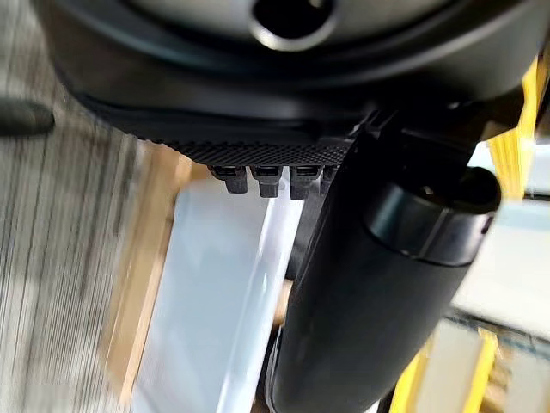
<question>Is the spot at (105, 163) more in the foreground than the spot at (269, 147)? (Y/N)</question>
<answer>N</answer>
<question>Camera distance of the spot at (12, 49)? Use m. No need to be exact.</question>
<answer>0.41 m or so.</answer>
<question>Is it the case that the spot at (237, 135) is closer to the camera than the spot at (13, 362)? (Y/N)</question>
<answer>Y</answer>
<question>Estimate the true distance between the spot at (12, 49) and the spot at (170, 121). Use m. No need to be exact.</question>
<answer>That's roughly 0.60 m.</answer>
<question>please estimate depth for the spot at (122, 175)
Use m. No need to be exact.</question>
<answer>I'd say 0.55 m.</answer>
<question>I'm checking: the spot at (170, 121) further than 0.1 m from the camera? (Y/N)</question>
<answer>N</answer>
